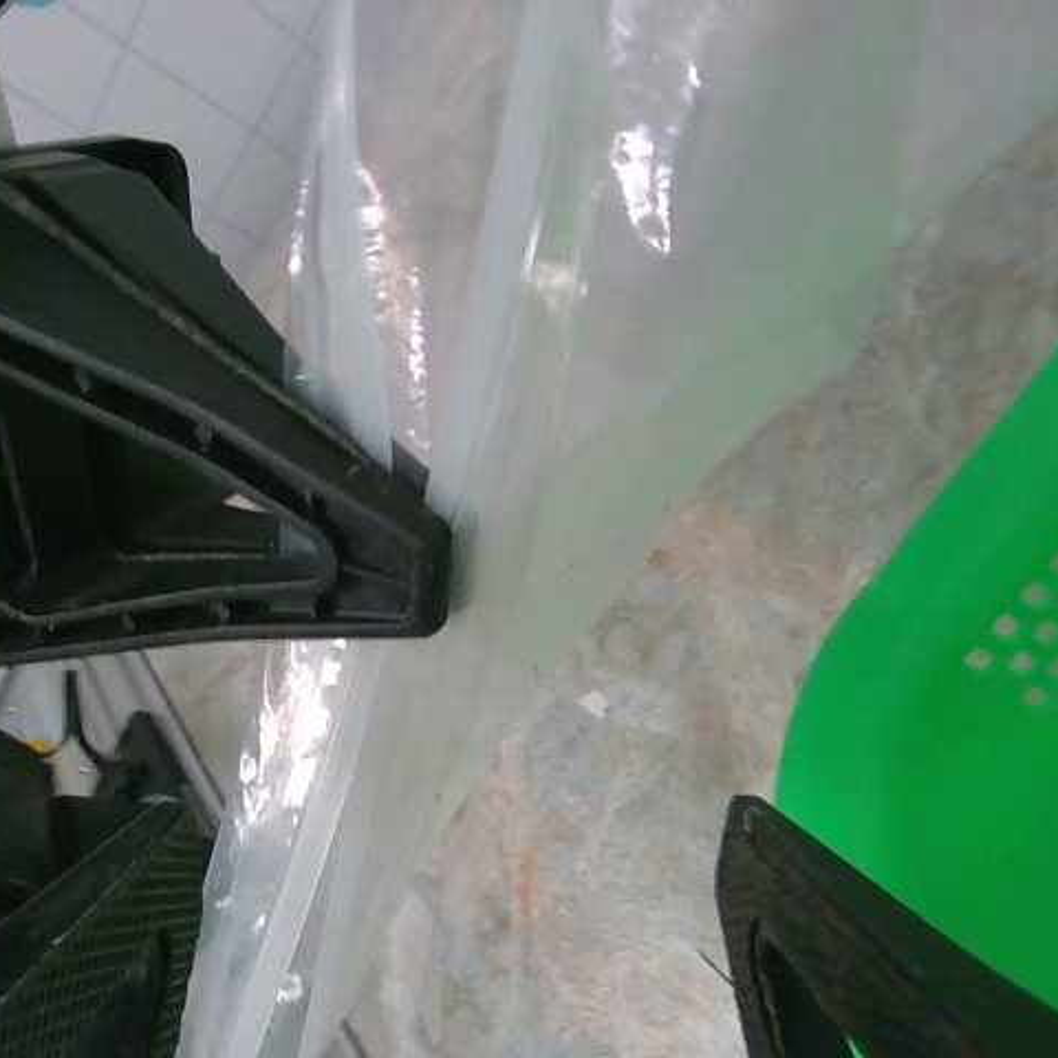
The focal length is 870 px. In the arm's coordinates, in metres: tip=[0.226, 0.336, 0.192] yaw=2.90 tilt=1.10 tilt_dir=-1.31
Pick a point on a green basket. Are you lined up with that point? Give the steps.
Green basket: at (957, 759)
Spot straight below the gripper: (962, 895)
Error right in the picture ≈ 0.025 m
Error up in the picture ≈ 0.021 m
Picture right, in the arm's axes = (cos(yaw), sin(yaw)) = (cos(2.90), sin(2.90)) = (-0.971, 0.239)
Picture up, in the arm's axes = (-sin(yaw), cos(yaw)) = (-0.239, -0.971)
Move = error right × picture right + error up × picture up = 0.025 × (-0.971, 0.239) + 0.021 × (-0.239, -0.971) = (-0.029, -0.014) m
Target = tip + move = (0.226, 0.336) + (-0.029, -0.014) = (0.197, 0.322) m
Distance to move = √((-0.029)² + (-0.014)²) = 0.032 m
Lined up (within 0.02 m)? 0.032 ≥ 0.02, so no
